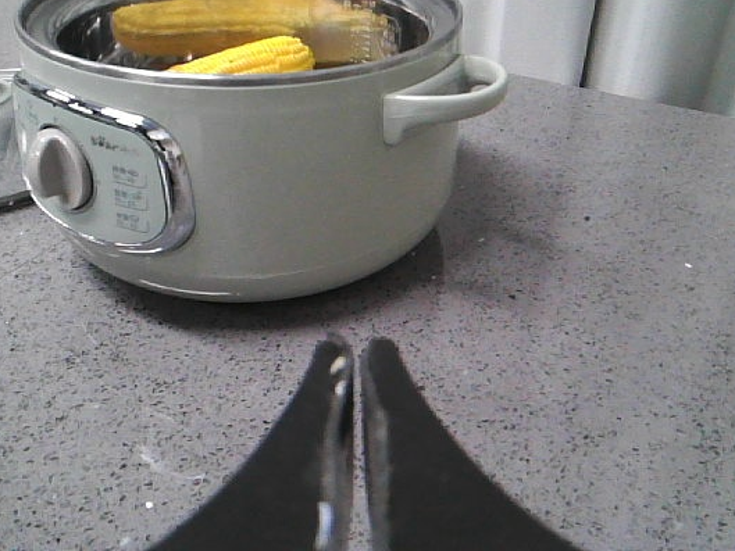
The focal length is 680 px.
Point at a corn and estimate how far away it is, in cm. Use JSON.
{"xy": [342, 34], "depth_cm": 46.1}
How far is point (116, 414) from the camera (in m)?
0.300
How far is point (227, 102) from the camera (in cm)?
28.0
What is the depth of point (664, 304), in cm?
36.9
